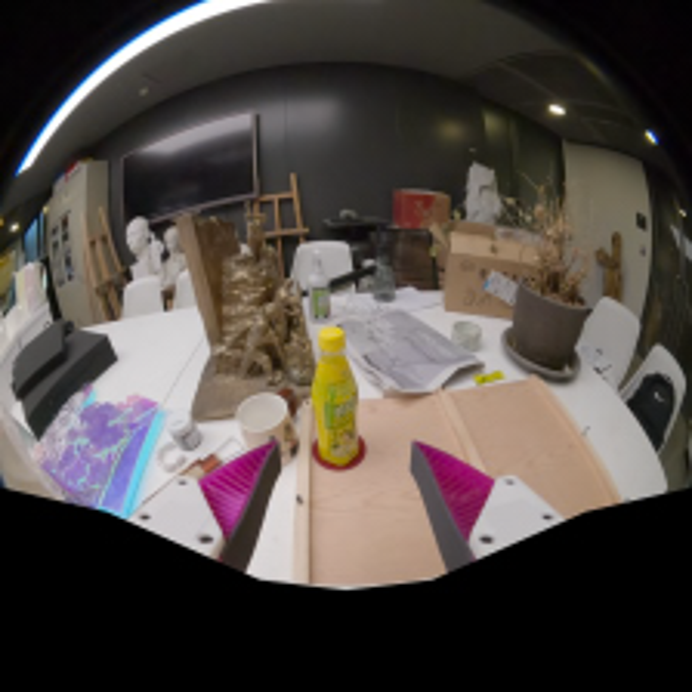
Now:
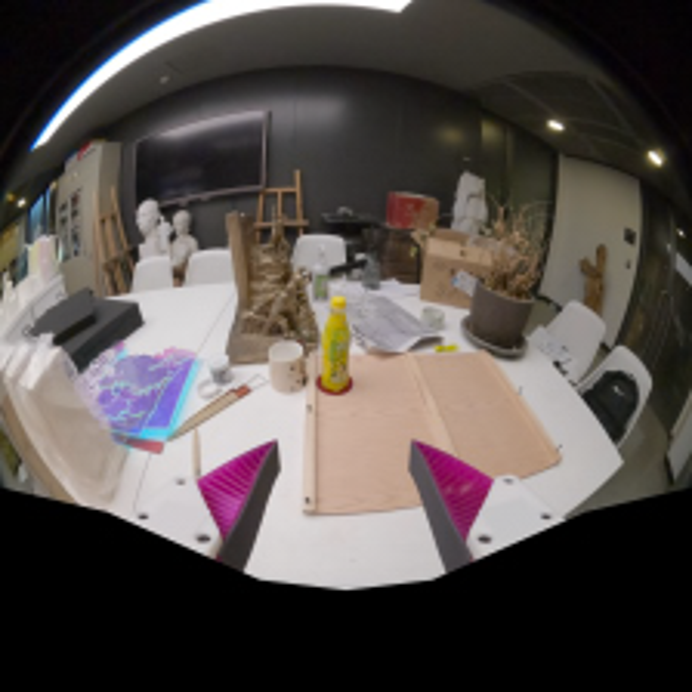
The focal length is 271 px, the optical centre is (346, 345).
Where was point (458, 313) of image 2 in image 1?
[496, 325]
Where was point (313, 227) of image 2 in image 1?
[314, 234]
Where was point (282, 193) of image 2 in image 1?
[278, 199]
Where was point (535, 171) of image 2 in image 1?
[542, 160]
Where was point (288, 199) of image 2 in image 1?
[285, 206]
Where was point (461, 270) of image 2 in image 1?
[493, 270]
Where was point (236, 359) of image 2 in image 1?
[205, 415]
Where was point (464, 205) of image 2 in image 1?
[477, 198]
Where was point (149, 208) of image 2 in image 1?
[138, 226]
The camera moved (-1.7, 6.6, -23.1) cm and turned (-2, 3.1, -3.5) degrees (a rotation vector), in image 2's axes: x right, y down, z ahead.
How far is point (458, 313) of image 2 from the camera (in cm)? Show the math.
Match in image 1: (496, 325)
Lens distortion: too large to triangulate
Depth by eye ≈ 108.1 cm
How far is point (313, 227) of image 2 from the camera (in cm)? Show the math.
Match in image 1: (314, 234)
Lens distortion: too large to triangulate
Depth by eye ≈ 247.8 cm
